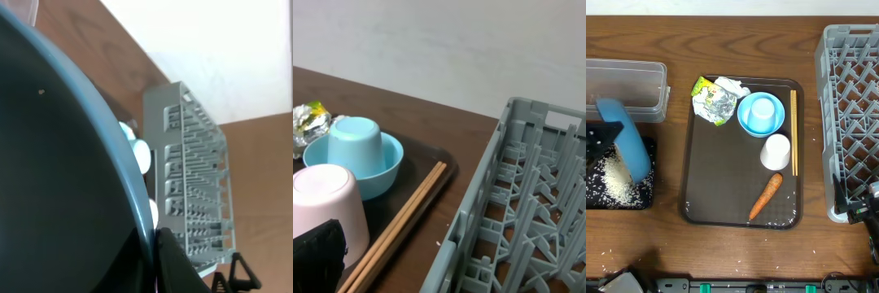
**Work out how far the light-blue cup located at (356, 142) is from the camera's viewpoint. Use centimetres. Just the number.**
30.7

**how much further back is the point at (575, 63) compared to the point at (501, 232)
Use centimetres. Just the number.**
20.2

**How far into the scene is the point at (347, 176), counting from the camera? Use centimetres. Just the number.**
24.8

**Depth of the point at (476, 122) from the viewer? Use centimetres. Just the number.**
58.6

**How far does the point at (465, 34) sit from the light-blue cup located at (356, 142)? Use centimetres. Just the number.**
37.8

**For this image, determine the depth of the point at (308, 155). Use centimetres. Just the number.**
34.4

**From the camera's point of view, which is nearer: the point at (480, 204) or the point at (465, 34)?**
point at (480, 204)

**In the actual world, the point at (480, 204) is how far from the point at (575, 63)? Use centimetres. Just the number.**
39.7

